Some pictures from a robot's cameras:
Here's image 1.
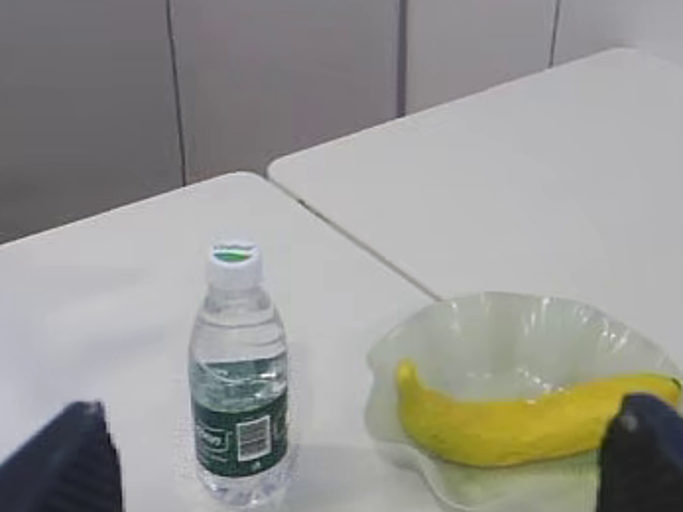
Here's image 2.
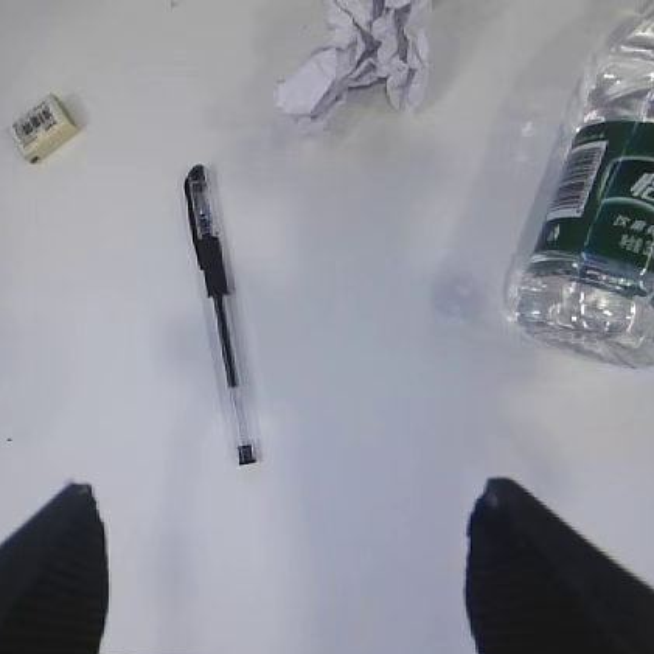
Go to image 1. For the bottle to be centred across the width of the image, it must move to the right.
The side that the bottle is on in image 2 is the right.
